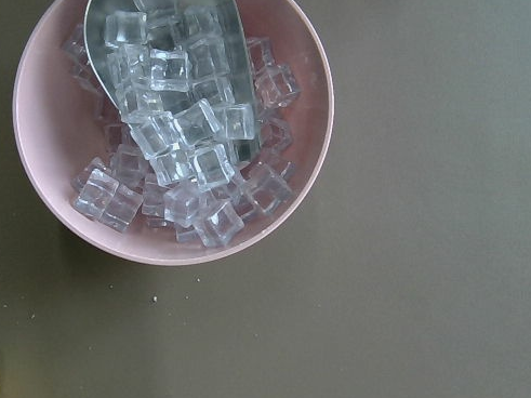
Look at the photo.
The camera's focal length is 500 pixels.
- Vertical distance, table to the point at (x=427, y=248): 0.0 cm
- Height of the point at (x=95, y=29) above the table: 9.5 cm
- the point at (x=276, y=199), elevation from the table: 7.6 cm
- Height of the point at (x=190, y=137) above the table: 8.6 cm
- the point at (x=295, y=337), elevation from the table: 0.0 cm
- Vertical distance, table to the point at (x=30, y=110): 8.4 cm
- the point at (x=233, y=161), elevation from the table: 8.2 cm
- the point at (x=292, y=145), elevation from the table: 4.7 cm
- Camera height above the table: 39.9 cm
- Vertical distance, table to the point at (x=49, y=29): 8.9 cm
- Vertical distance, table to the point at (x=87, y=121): 2.4 cm
